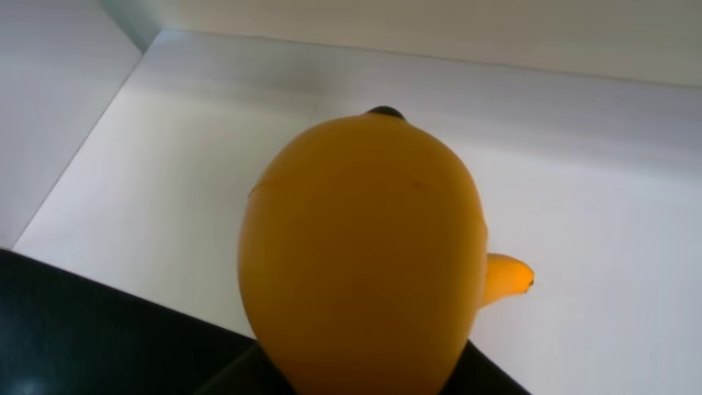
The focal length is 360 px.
### pointing at the orange toy seen at [362, 263]: required horizontal and vertical move
No need to be exact.
Right by 4 mm / up by 33 mm.

